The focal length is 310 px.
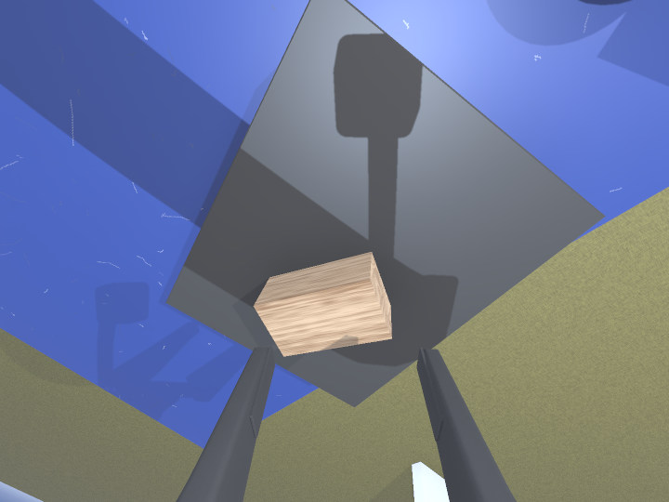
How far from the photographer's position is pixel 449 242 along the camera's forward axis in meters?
0.180

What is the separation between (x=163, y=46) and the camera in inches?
7.90

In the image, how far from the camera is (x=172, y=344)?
34.7 centimetres

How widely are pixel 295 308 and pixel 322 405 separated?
5.022ft

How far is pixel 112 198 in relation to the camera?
0.863 ft

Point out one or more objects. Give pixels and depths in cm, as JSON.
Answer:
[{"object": "block", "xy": [326, 306], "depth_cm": 17.7}, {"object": "box", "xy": [379, 190], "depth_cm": 17.1}]

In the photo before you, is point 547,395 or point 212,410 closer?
point 212,410

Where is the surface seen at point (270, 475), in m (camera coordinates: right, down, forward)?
(-0.406, 1.431, 1.952)

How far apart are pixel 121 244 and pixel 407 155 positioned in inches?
10.73

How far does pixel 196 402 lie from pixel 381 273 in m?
0.344

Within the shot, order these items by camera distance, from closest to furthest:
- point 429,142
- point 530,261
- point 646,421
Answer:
point 429,142
point 530,261
point 646,421

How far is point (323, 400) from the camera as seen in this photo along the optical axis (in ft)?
4.921

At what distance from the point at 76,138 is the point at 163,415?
0.367m

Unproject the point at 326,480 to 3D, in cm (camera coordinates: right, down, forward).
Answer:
(-4.9, 140.9, 188.3)

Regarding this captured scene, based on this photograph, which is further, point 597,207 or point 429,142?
point 597,207

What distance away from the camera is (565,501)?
64.66 inches

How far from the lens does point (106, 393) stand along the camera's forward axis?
1743 mm

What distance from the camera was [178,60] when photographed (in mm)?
203
